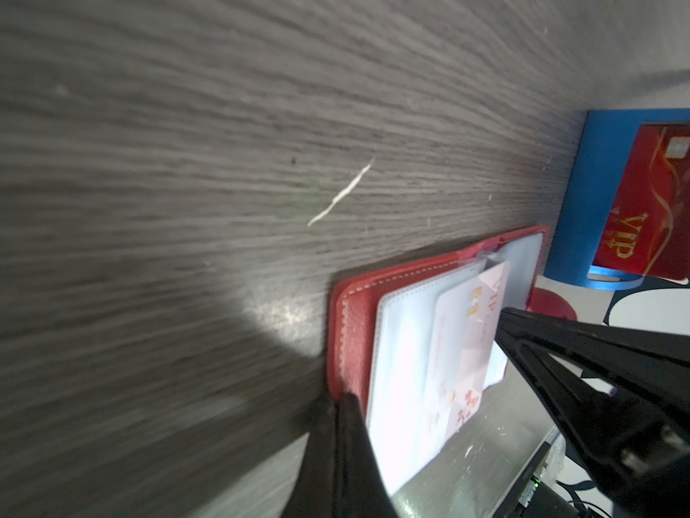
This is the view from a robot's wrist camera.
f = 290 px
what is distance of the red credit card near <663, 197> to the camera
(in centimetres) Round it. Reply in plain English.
Approximately 18 cm.
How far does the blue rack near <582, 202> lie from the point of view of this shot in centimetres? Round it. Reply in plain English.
Approximately 19 cm.
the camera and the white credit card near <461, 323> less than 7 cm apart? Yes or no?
no
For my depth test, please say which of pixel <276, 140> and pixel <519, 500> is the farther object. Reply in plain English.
pixel <519, 500>
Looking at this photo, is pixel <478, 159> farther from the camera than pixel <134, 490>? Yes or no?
yes
